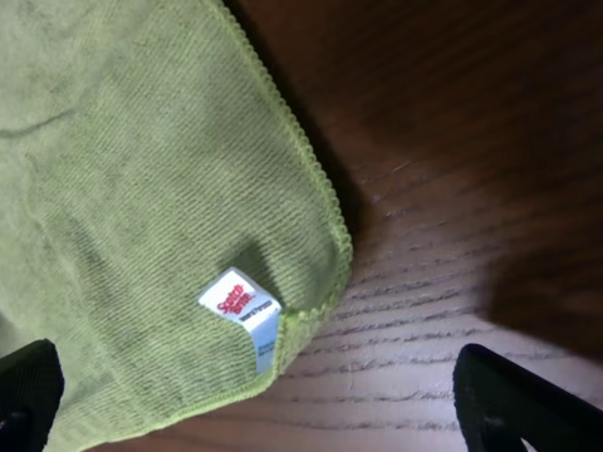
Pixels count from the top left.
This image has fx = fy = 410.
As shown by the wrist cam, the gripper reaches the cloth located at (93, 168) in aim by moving up.
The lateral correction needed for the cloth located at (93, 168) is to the left.
